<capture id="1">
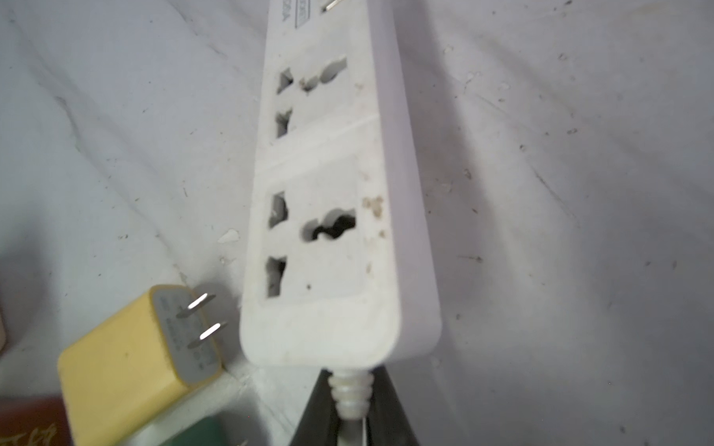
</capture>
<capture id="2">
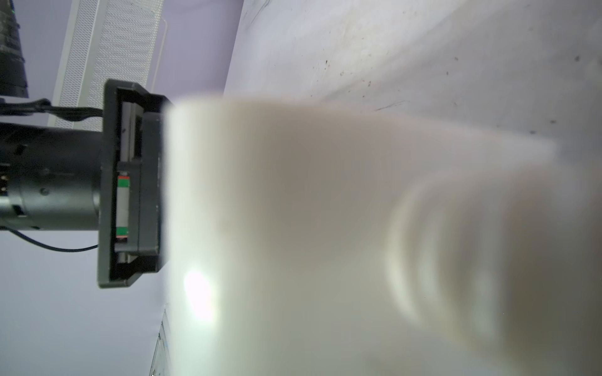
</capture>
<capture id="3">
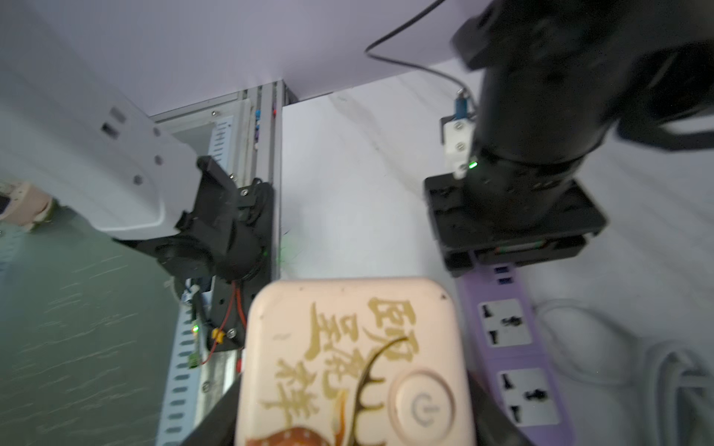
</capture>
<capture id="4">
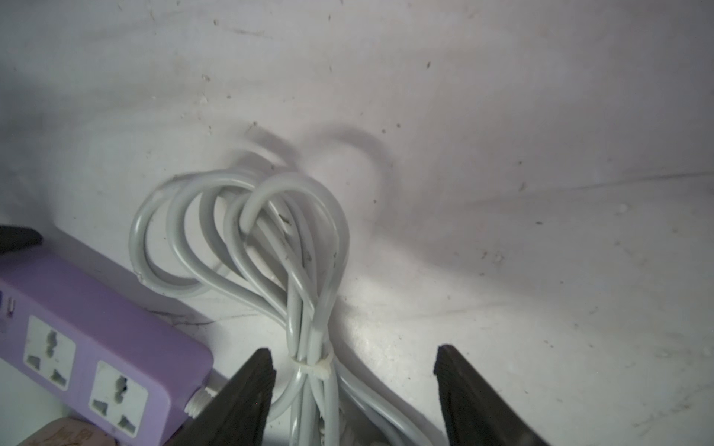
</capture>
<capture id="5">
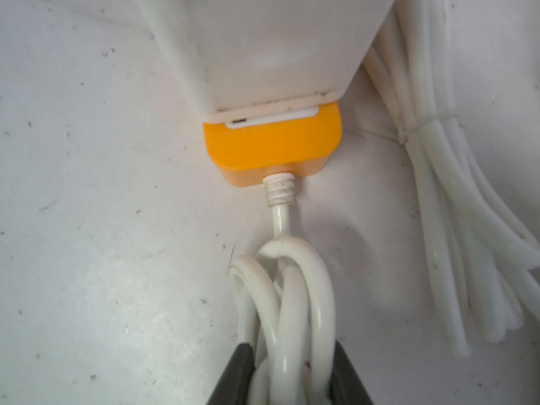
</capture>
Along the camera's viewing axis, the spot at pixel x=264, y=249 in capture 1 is 88 millimeters out.
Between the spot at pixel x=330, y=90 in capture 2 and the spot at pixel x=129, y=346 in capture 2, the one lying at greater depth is the spot at pixel x=129, y=346 in capture 2.
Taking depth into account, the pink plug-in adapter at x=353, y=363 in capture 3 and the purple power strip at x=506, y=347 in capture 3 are 191 millimeters apart.
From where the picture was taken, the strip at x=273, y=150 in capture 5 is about 93 millimeters away.
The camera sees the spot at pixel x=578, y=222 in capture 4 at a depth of 113 millimeters.
